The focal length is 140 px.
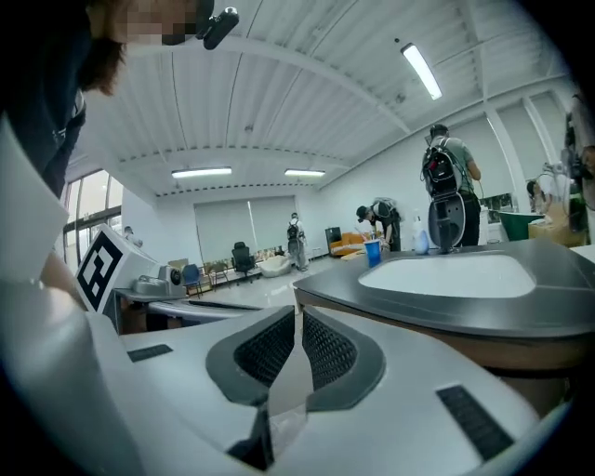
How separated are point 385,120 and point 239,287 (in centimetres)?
506.9

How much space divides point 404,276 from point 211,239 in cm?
459.1

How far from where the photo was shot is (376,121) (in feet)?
7.052

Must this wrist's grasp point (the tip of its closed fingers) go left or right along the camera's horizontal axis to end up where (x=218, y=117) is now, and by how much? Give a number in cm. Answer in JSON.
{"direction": "left", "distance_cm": 117.1}

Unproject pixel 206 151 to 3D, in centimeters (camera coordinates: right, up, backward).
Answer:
(-171.5, 162.5, -210.9)

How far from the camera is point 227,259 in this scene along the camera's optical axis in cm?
393.7

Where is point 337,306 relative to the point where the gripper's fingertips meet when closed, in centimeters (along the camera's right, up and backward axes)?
(9.6, -10.2, -18.9)

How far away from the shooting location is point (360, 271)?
459 millimetres

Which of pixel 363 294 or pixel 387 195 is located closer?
pixel 363 294

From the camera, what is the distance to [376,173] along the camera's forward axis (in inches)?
132.89

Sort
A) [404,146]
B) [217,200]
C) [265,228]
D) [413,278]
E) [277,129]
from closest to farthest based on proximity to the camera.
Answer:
[413,278]
[277,129]
[404,146]
[217,200]
[265,228]

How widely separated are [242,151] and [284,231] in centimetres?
304.4

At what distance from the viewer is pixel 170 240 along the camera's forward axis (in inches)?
126.49

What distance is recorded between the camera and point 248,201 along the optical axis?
14.698 feet

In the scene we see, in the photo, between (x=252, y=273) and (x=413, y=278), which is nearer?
(x=413, y=278)

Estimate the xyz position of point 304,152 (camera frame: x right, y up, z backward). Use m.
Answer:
(0.136, 2.051, -3.089)

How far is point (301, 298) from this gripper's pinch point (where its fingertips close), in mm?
355

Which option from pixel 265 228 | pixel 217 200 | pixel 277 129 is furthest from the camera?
pixel 265 228

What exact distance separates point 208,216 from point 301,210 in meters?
3.177

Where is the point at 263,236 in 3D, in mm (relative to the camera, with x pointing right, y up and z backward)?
(-1187, 48, -4662)

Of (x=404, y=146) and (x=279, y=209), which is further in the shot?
(x=279, y=209)

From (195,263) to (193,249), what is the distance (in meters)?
0.410

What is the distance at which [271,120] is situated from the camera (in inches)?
74.95

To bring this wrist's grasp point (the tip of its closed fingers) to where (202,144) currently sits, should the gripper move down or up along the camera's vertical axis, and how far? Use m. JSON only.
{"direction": "up", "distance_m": 1.720}

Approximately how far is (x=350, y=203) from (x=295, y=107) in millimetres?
3220

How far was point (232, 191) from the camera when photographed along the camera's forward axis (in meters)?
4.148

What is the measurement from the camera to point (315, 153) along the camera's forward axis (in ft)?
10.551
